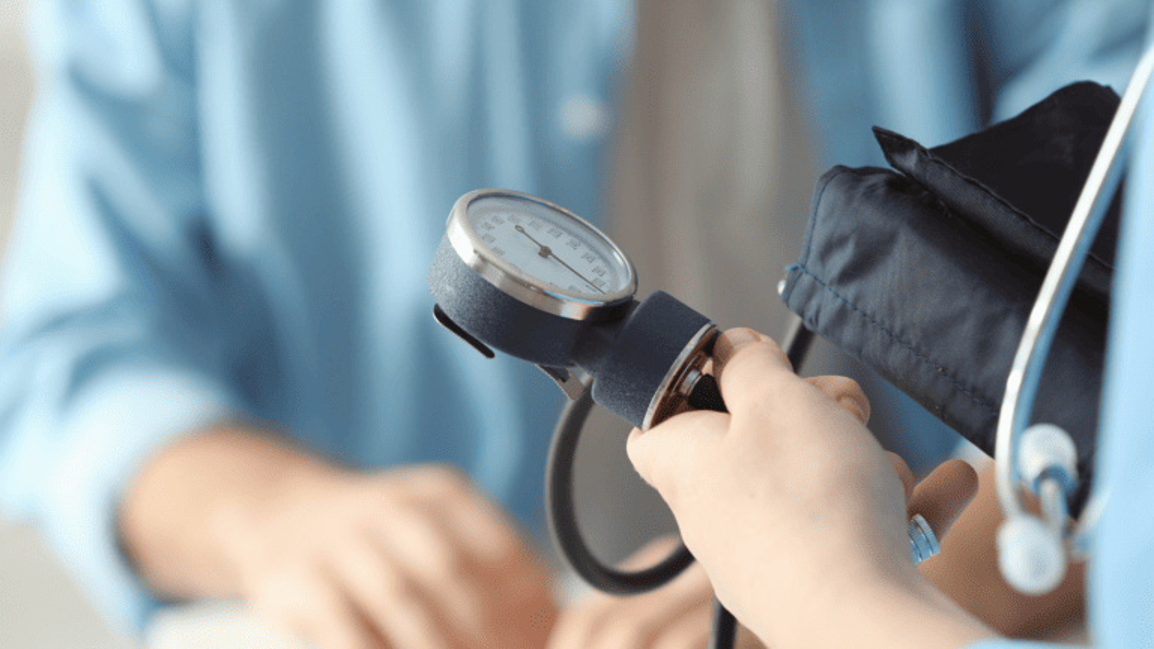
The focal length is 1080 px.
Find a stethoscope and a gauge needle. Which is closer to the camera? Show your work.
Stethoscope: at (1049, 440), depth ~ 27.9 cm
Gauge needle: at (549, 253), depth ~ 35.2 cm
Comparison: 27.9 < 35.2
Answer: stethoscope
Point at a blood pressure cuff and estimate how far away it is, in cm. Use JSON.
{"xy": [965, 266], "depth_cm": 31.1}
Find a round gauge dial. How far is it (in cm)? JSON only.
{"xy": [549, 247], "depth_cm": 35.5}
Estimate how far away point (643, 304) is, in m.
0.341
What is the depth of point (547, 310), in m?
0.328
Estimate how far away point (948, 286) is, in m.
0.312
